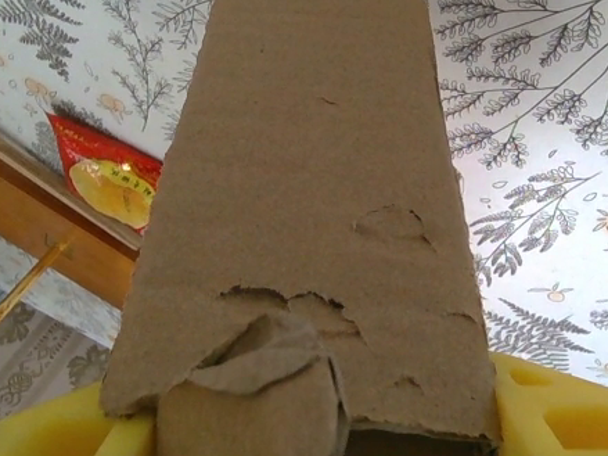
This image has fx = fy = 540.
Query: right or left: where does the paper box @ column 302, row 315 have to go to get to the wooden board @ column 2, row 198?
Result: Left.
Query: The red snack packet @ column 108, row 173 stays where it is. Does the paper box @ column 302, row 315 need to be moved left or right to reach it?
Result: Left.
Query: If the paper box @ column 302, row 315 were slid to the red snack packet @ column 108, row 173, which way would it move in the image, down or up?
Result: Up.
